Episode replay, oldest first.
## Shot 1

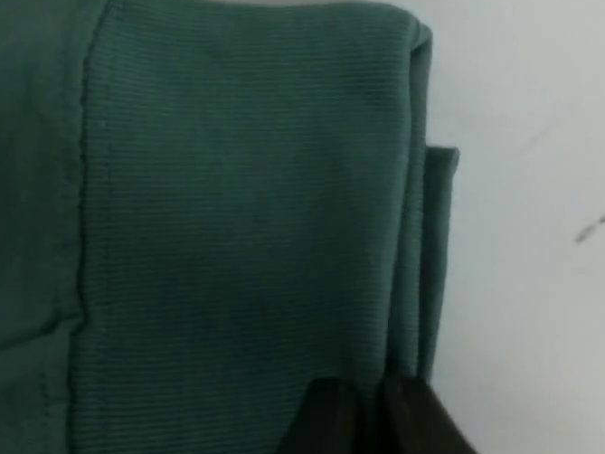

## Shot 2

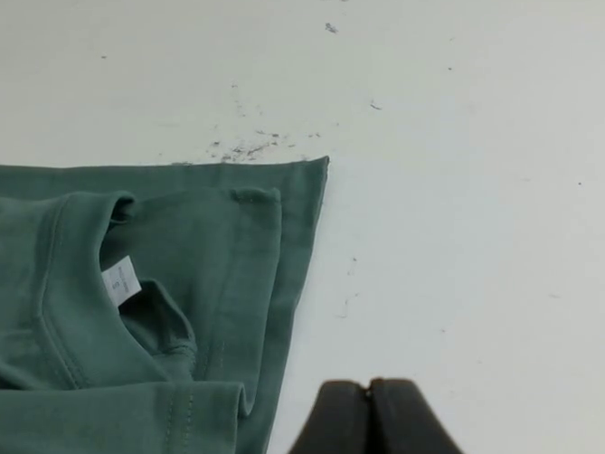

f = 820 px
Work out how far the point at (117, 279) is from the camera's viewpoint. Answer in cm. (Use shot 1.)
12.6

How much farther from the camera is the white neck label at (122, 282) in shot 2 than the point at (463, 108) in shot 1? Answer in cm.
20.7

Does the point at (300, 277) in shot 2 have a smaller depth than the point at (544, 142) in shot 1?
no

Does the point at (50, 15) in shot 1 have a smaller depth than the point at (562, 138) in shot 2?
yes

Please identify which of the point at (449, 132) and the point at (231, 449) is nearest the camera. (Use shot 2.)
point at (231, 449)

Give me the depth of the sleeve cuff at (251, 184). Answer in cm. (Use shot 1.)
12.5

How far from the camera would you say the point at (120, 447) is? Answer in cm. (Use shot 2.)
26.7

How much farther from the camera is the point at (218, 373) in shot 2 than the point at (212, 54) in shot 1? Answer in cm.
18.0

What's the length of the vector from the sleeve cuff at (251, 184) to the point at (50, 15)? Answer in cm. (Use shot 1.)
4.3

